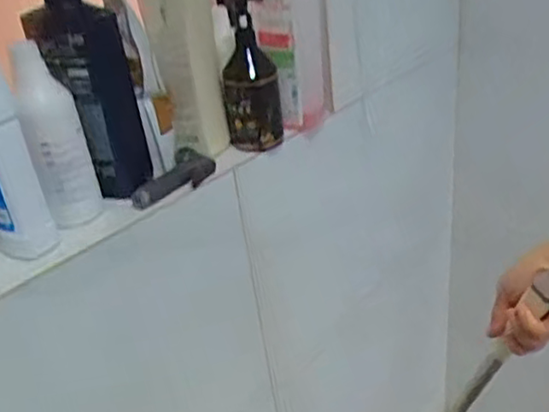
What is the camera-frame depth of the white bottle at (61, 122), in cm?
74.8
